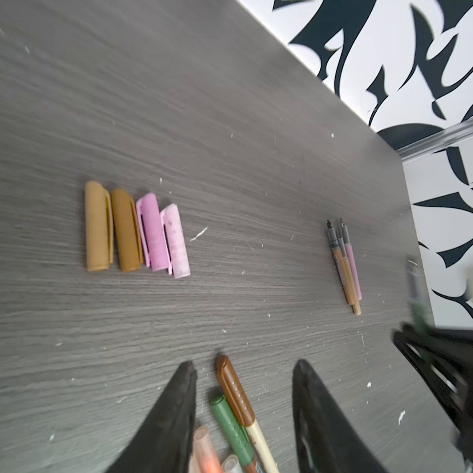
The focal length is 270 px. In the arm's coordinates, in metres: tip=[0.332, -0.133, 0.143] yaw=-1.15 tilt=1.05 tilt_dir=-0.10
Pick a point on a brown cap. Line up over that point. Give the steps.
Brown cap: pixel (234, 392)
Spot straight below the gripper: (117, 361)
Offset right in the picture ≈ 0.095 m
Offset up in the picture ≈ -0.026 m
Picture right, in the arm's axes = (cos(yaw), sin(yaw)) = (cos(-1.15), sin(-1.15)) = (0.408, -0.913)
Picture up, in the arm's axes = (-sin(yaw), cos(yaw)) = (0.913, 0.408)
Move = offset right · picture right + offset up · picture up = 0.095 · (0.408, -0.913) + (-0.026) · (0.913, 0.408) = (0.015, -0.097) m
Goal = tip + move = (0.332, -0.133) + (0.015, -0.097) = (0.347, -0.230) m
Length of the move = √(0.015² + (-0.097)²) = 0.098 m
Already lined up (within 0.02 m)? 0.098 ≥ 0.02, so no
